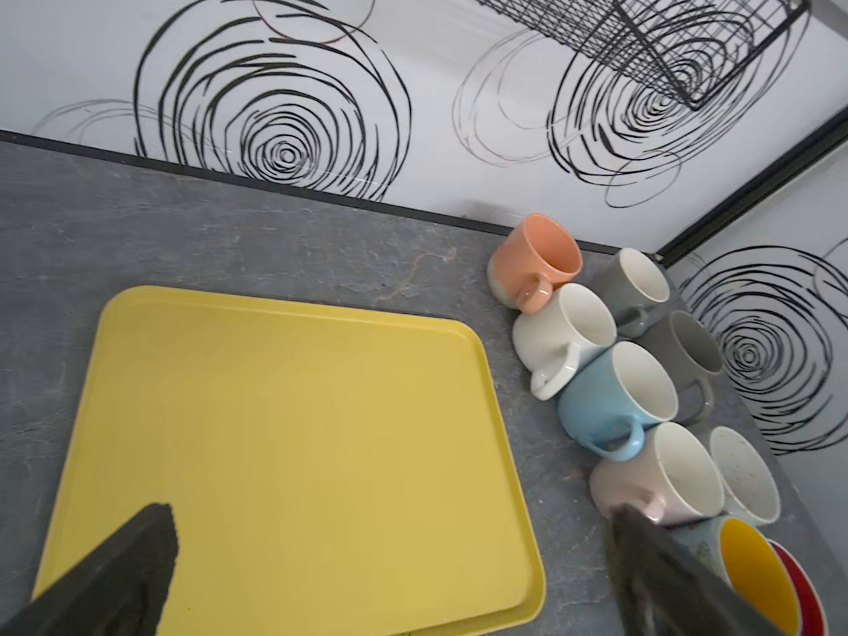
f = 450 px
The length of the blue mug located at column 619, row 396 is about 12 centimetres.
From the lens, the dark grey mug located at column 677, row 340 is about 51 centimetres away.
